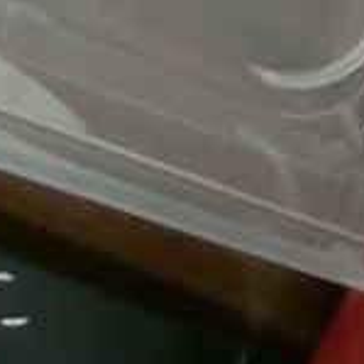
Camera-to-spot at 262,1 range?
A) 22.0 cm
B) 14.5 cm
A)

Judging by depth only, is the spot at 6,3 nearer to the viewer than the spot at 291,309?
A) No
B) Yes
B)

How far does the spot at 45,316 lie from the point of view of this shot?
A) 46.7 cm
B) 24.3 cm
B)

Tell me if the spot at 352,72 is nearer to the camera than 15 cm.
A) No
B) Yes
A)

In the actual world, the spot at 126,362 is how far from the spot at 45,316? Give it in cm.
2.8 cm.

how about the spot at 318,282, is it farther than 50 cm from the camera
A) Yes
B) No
B)

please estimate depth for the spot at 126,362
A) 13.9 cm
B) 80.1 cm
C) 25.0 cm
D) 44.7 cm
C)

